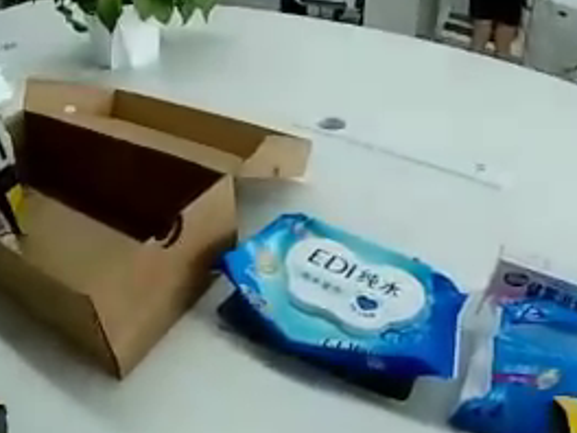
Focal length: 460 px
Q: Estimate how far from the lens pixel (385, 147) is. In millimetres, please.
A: 584 millimetres
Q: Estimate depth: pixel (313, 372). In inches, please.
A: 12.4 inches
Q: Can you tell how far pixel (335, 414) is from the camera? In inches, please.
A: 11.4 inches
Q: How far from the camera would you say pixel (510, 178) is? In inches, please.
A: 21.3 inches
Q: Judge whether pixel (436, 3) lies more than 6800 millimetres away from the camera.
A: no
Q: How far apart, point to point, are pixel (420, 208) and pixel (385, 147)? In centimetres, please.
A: 13.3 centimetres
